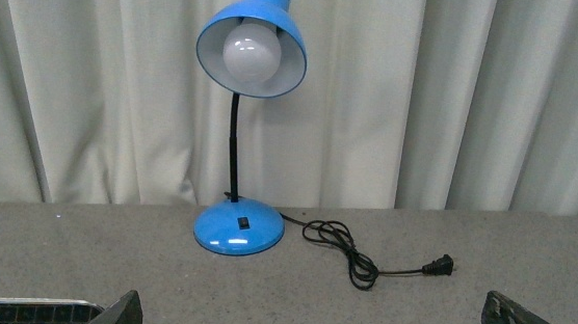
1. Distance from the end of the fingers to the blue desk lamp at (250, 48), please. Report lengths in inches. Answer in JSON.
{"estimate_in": 13.7}
